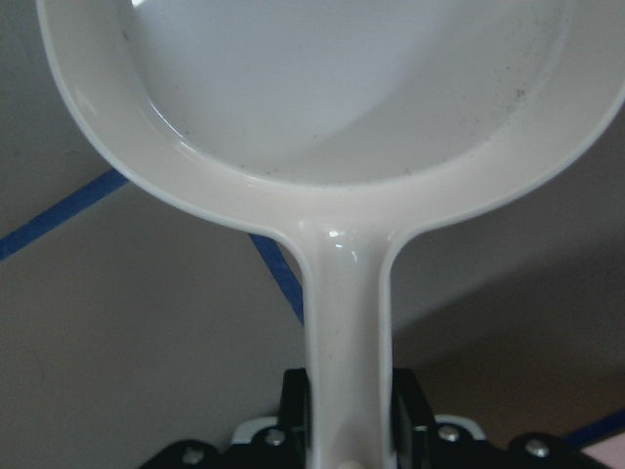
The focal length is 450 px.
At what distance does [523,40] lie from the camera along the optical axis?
0.183m

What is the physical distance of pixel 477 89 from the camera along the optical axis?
0.187 meters

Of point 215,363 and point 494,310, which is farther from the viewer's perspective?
point 215,363

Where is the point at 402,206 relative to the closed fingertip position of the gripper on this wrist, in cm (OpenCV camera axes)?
(2.2, -6.8, 1.2)

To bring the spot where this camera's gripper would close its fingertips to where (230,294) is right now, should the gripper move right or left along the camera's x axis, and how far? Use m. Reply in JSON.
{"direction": "left", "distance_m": 0.054}

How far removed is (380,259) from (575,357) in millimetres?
133

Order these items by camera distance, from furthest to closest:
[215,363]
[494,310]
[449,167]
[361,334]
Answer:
[215,363], [494,310], [449,167], [361,334]

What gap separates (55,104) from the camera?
22.0 centimetres

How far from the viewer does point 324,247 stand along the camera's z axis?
0.159 m

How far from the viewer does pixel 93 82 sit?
0.170m

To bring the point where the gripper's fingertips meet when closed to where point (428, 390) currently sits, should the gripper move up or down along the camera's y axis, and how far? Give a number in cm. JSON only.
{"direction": "down", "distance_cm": 2.2}

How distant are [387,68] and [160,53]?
0.313 feet

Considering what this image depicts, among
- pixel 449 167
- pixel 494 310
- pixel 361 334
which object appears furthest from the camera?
pixel 494 310

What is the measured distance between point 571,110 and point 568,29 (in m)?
0.038

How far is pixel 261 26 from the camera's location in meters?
0.188

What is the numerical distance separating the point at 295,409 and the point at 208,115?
126 millimetres

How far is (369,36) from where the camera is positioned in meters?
0.188

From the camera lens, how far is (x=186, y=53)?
0.626 ft

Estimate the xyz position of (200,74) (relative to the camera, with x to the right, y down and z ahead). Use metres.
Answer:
(-0.048, -0.068, 0.192)

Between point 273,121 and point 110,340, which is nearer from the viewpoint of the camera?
point 273,121

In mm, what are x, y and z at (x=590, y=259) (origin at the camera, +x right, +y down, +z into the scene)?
(128, 12, 211)

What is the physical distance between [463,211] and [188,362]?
165 millimetres

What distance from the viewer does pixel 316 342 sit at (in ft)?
0.503

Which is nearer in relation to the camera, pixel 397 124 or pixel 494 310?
pixel 397 124

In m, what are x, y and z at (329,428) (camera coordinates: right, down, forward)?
(0.005, 0.064, 0.151)

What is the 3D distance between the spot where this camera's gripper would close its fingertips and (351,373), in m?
0.014

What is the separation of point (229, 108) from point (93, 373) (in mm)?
166
